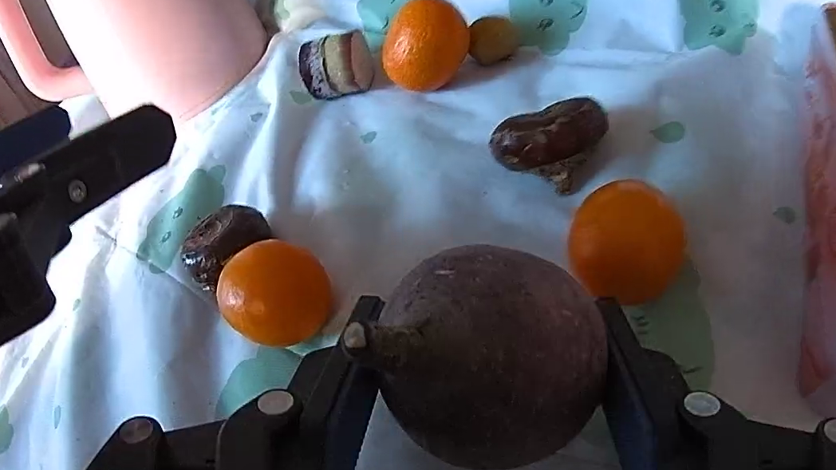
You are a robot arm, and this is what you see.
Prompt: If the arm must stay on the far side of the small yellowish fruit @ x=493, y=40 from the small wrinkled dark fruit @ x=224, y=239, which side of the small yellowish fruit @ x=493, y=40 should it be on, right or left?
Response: right

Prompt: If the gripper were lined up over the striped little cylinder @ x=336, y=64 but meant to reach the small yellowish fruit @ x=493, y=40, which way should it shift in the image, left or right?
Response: right

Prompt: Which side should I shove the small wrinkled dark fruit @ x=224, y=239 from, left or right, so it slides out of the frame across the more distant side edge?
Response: left

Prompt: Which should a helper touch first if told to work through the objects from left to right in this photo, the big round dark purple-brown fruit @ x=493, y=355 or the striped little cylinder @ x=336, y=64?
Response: the striped little cylinder

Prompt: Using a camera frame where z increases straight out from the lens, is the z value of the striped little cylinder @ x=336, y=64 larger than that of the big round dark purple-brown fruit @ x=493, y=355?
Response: yes

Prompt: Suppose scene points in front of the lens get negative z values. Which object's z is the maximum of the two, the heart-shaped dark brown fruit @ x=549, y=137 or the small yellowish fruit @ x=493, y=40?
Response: the heart-shaped dark brown fruit

